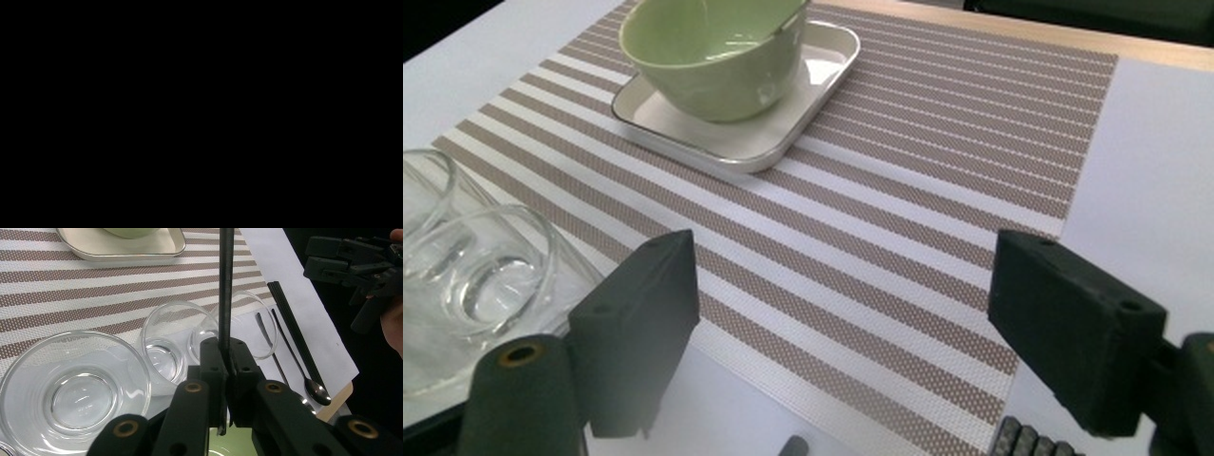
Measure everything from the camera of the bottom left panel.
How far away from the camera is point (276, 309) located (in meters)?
0.377

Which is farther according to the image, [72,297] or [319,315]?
[319,315]

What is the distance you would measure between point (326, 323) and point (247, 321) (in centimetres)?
24.6

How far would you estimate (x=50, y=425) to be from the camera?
166mm

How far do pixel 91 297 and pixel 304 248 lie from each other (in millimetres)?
536

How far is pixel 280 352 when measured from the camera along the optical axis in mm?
346

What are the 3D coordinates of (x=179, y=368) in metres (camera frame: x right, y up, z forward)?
(-0.025, -0.032, 0.239)

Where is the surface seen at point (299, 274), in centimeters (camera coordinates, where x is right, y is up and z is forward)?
(22.8, 15.6, 47.1)

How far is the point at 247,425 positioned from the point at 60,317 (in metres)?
0.198

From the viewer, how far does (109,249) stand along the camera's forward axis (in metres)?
0.240

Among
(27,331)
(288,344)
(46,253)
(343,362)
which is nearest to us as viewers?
(27,331)

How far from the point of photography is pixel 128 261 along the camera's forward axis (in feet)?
0.816

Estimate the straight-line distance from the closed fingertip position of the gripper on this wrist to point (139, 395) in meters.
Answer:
0.128

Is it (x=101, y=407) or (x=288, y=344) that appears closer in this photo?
(x=101, y=407)

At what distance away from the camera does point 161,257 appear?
26.1 centimetres

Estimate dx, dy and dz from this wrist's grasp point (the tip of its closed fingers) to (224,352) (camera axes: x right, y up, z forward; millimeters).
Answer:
(1, 1, -14)

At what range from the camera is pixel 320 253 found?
0.292 metres

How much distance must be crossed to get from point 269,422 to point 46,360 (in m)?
0.190

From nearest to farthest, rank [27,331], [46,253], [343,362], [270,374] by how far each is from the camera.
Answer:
[27,331] < [46,253] < [270,374] < [343,362]

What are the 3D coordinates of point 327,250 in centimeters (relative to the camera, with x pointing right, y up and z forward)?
(17.8, 12.9, 28.6)

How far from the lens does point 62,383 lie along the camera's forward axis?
0.178m

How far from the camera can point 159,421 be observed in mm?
69

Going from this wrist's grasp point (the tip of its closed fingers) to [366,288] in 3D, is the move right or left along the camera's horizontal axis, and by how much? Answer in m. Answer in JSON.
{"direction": "right", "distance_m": 0.162}

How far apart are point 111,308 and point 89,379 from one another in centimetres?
7.9

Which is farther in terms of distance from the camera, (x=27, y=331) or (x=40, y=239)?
(x=40, y=239)

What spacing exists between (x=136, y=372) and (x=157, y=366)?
0.093 ft

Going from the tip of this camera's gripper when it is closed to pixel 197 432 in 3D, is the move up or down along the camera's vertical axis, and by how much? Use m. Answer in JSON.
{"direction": "down", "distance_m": 0.017}
